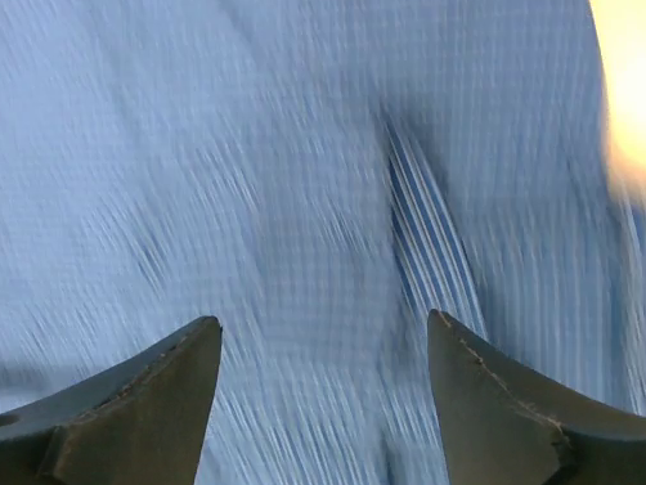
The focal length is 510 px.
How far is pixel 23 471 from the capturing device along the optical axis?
58 mm

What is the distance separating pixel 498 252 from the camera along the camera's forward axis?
0.241 meters

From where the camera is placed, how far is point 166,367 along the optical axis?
103 mm

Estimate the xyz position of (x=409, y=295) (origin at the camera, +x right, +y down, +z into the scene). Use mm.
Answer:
(45, 27, 262)

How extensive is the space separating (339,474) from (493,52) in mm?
248

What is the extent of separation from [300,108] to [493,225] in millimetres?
113

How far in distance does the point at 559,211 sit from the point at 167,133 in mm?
219

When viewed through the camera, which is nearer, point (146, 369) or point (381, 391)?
point (146, 369)

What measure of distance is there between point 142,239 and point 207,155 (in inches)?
3.14

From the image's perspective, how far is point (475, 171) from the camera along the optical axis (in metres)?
0.237

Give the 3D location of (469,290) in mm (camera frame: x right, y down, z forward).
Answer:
(72, 24, 249)

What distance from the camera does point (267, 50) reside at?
26.5cm

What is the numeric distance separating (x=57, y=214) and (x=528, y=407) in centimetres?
36.4

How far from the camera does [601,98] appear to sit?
0.695 ft

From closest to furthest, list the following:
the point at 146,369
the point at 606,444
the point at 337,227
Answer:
1. the point at 606,444
2. the point at 146,369
3. the point at 337,227

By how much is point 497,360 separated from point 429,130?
0.161m

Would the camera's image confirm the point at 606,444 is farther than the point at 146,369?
No

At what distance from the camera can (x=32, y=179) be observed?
0.366 meters

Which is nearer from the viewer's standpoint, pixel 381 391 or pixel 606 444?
pixel 606 444

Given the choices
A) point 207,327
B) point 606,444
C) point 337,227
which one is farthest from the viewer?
point 337,227

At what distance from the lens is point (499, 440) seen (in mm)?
80

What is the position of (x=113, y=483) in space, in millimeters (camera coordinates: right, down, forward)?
(-33, 38, 79)

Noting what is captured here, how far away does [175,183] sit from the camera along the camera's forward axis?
1.017 feet
